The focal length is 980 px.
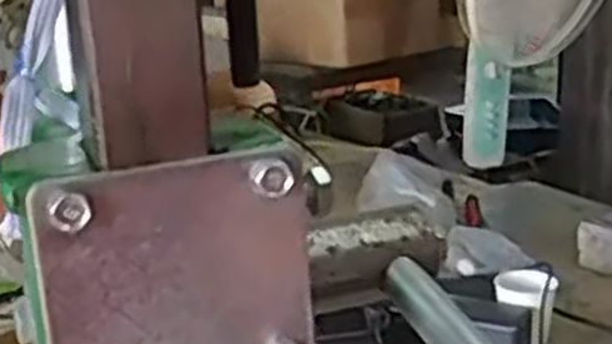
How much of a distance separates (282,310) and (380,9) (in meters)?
1.661

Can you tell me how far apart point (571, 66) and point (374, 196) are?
108.6 centimetres

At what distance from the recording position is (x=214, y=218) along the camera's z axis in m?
0.273

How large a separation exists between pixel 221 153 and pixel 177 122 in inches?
0.58

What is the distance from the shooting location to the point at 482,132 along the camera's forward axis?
167.8cm

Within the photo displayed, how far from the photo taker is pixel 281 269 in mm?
286

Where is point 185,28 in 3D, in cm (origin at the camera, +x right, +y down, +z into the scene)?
(-3.2, -3.8, 26.1)

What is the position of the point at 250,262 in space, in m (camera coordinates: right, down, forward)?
(-0.016, 0.026, 0.281)

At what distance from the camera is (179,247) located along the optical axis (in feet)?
0.889

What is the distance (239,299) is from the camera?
283 millimetres

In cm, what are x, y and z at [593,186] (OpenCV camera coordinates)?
(67.1, 3.4, 229.3)

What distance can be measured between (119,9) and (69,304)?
8.0cm

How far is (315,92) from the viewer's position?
6.431 feet

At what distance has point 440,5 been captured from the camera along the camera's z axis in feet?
6.859

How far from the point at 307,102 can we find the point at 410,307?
1.653 meters

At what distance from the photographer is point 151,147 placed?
10.46 inches

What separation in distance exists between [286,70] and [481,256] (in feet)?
3.157

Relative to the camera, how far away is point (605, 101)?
209.4 cm
